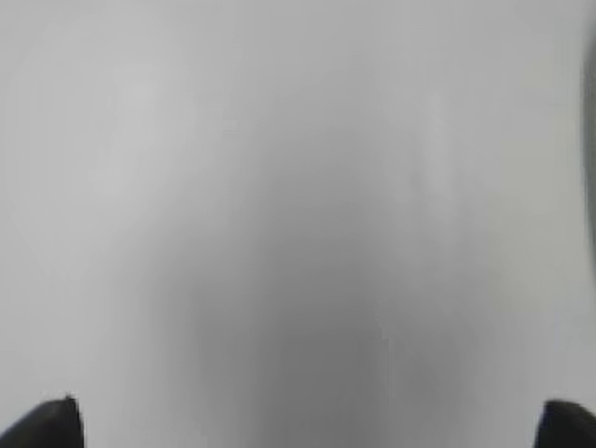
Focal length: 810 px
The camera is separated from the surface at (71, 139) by 11.3 inches.
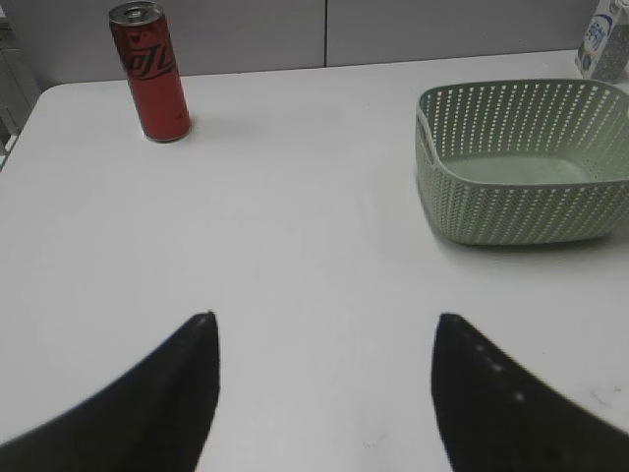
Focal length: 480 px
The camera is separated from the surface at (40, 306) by 15.9 inches.
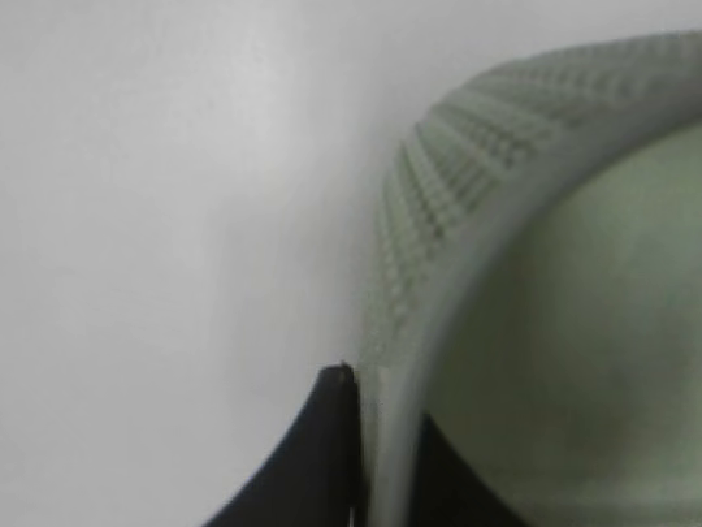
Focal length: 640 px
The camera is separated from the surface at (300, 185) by 9.5 inches.
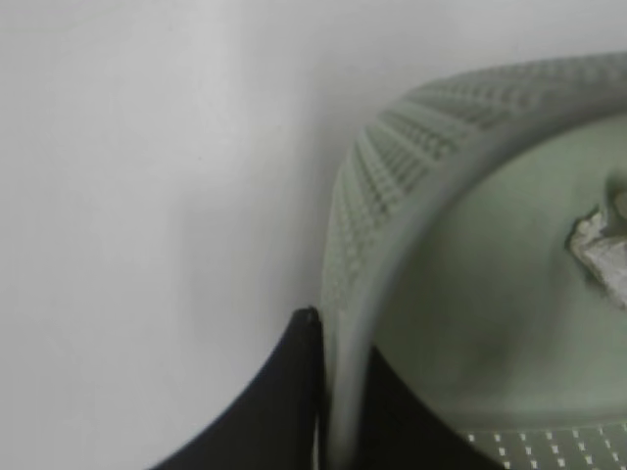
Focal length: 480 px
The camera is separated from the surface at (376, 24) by 7.2 inches.
